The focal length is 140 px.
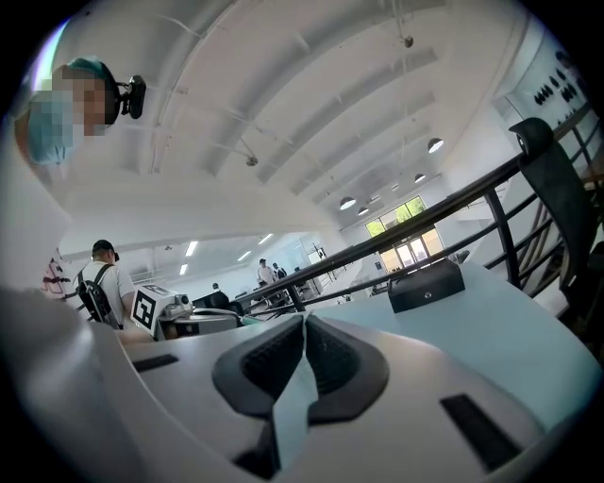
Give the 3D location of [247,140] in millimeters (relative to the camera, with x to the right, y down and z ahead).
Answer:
(-1153, -2118, 2400)

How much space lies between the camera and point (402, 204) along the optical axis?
5.621 metres

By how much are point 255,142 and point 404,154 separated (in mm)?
5144

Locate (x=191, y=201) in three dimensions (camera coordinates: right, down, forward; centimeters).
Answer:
(-207.1, -78.5, 214.1)

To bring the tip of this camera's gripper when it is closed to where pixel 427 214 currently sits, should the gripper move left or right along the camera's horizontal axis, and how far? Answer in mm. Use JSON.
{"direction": "right", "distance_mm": 598}

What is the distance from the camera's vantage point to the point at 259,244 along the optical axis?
17.904ft

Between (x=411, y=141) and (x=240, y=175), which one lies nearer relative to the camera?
(x=240, y=175)

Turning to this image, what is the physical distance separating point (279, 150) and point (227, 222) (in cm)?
214.0

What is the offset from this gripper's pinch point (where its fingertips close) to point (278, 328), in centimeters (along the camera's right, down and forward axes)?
(-1.0, 0.2, -2.2)

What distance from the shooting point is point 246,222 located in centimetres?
296.7

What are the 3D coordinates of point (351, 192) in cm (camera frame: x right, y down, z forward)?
(203.0, -222.6, 580.0)

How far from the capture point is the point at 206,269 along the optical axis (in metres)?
4.279

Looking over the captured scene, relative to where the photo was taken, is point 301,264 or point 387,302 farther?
point 301,264

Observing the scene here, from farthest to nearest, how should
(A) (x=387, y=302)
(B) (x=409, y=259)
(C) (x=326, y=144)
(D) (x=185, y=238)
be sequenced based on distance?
(B) (x=409, y=259)
(C) (x=326, y=144)
(D) (x=185, y=238)
(A) (x=387, y=302)

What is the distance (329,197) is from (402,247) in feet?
13.098

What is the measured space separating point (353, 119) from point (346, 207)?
2414 mm

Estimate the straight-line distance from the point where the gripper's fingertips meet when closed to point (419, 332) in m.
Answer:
0.391

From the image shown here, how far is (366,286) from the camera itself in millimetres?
785

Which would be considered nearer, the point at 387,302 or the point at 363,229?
the point at 387,302

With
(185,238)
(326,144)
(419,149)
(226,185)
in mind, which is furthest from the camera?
(419,149)

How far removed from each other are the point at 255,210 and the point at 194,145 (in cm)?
187.0

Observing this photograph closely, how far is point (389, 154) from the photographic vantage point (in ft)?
13.310

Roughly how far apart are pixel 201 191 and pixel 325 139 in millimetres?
3217

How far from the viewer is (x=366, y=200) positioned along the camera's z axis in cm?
602.3

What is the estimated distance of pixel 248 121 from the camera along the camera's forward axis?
6.044 ft

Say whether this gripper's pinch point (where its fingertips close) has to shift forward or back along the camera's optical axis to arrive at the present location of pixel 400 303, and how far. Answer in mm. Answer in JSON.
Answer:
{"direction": "forward", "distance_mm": 296}

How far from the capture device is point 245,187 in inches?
130.75
